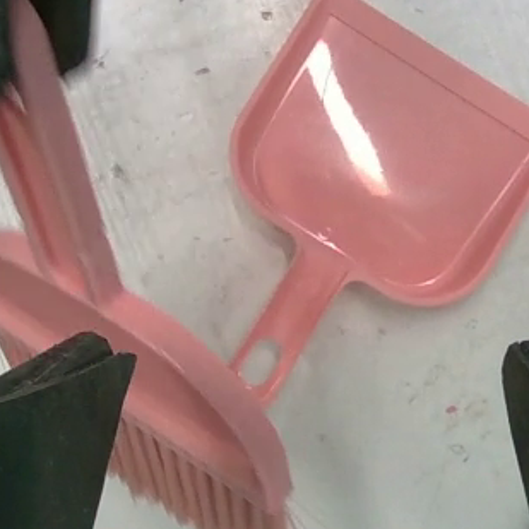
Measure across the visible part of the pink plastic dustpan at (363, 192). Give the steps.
Real span ≈ 17.6 cm
Endpoints: (263, 351), (449, 57)
Span in the image = √((449 - 263)² + (351 - 57)²) = 348 px
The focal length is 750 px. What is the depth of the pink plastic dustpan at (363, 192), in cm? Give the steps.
Distance from the camera = focal length × real span / span in the image = 750 × 17.6 / 348 = 37.9 cm
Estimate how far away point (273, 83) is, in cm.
37.5
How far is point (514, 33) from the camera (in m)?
0.384
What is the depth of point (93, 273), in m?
0.173
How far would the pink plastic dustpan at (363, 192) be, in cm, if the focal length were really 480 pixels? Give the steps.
Distance from the camera = focal length × real span / span in the image = 480 × 17.6 / 348 = 24.3 cm
